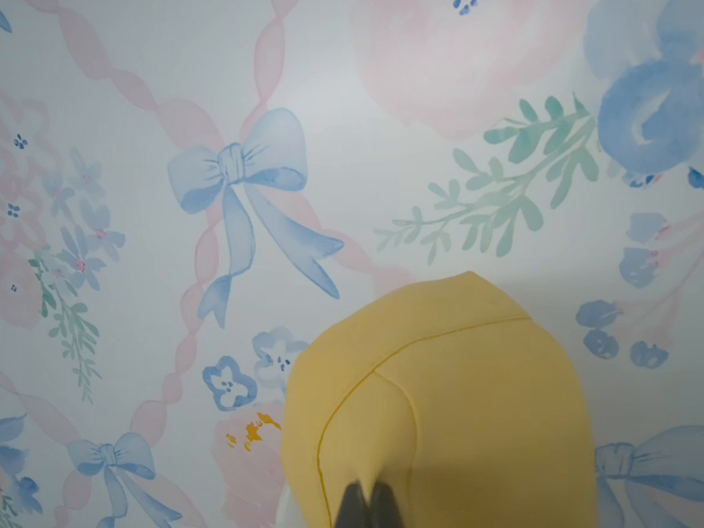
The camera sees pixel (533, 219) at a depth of 276 millimeters.
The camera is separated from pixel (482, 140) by 277 millimeters.
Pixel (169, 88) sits 355 millimeters from the camera.
